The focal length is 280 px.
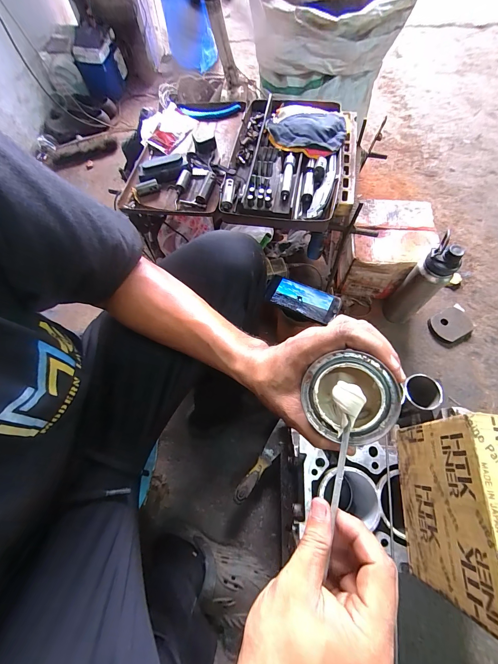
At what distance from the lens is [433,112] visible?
1200mm

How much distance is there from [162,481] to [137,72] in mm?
1975

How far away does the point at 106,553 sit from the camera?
1.037ft

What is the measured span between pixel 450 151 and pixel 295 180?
3.245 ft

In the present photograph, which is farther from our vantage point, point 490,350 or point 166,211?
point 490,350

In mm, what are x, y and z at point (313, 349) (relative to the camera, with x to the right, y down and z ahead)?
(54, 15, 234)

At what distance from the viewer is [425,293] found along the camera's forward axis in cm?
67.8

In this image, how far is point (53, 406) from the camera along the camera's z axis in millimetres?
263

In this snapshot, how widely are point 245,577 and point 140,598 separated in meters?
0.284

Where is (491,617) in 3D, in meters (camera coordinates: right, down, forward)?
(0.207, 0.244, 0.236)

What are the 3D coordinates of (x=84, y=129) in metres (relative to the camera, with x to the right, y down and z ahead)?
(-0.688, -0.848, 1.191)

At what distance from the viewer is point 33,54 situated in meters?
1.057

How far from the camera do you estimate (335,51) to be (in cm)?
69.6

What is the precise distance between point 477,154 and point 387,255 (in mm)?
799

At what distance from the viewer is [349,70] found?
2.447 feet

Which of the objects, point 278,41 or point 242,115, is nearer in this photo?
point 242,115

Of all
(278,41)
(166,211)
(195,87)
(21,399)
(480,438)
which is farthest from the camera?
(195,87)

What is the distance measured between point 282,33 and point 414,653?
1403 mm

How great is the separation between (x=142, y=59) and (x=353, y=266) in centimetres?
165.6

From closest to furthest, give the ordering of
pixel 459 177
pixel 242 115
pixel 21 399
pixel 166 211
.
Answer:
pixel 21 399 < pixel 166 211 < pixel 242 115 < pixel 459 177

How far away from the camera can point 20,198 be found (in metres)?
0.194

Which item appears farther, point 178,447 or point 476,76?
point 476,76

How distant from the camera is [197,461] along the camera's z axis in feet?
2.243
